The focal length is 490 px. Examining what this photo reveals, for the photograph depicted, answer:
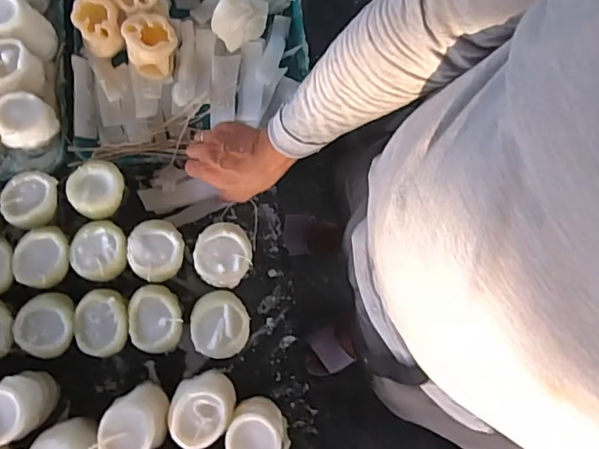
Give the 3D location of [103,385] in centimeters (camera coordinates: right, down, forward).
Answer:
(-25.9, 21.1, 63.2)

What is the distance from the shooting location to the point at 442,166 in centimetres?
33.3

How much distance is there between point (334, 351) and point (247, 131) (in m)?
0.86

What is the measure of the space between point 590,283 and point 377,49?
265mm

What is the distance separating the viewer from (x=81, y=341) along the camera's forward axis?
0.58 meters

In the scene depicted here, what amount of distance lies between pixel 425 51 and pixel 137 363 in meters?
0.50

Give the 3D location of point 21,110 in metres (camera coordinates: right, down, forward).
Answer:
(-0.350, -0.143, 0.555)

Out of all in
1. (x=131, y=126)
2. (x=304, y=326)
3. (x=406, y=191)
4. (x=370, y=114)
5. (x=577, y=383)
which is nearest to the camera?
(x=577, y=383)

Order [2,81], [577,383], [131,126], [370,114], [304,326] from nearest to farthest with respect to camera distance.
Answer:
[577,383], [370,114], [2,81], [131,126], [304,326]

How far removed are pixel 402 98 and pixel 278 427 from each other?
1.195ft

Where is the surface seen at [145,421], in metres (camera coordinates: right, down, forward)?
(-0.170, 0.214, 0.537)

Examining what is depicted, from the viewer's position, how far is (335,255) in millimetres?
1378

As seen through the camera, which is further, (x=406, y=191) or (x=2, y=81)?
(x=2, y=81)

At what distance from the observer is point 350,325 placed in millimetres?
1337

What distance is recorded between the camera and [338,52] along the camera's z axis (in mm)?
464

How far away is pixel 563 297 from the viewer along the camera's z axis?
0.871ft

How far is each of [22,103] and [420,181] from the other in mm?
494

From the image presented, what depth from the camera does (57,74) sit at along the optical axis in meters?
0.65

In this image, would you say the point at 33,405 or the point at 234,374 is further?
the point at 234,374

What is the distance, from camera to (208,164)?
572 millimetres

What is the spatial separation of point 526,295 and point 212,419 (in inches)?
14.74

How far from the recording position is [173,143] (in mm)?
659
